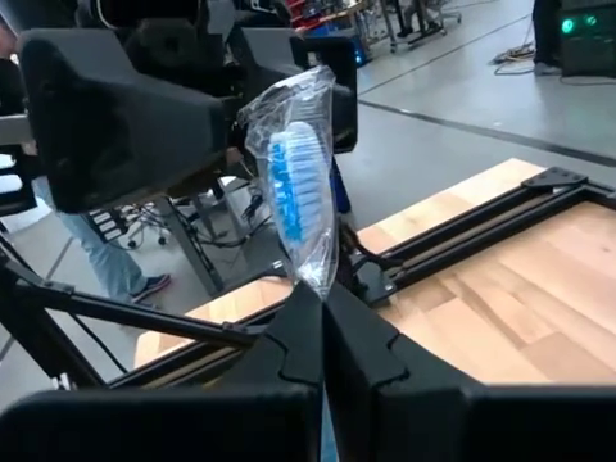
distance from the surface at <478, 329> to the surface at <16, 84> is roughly 476 millimeters
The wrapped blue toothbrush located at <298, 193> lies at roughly 104 millimeters from the camera.
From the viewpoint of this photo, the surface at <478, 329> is 478 millimeters away.
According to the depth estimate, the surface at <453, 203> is 711 millimeters from the camera.
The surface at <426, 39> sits 5589 millimeters from the camera.
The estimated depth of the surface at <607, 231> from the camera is 533 millimeters.
